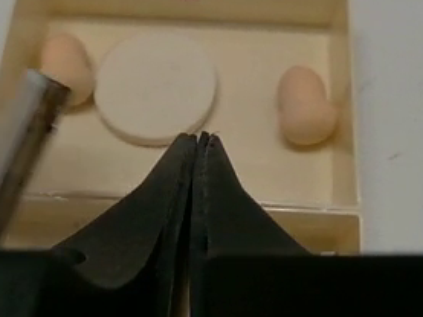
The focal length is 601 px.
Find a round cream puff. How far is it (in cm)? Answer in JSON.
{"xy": [162, 87], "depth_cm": 42.8}
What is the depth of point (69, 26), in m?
0.462
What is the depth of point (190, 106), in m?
0.422
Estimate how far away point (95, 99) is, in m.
0.425
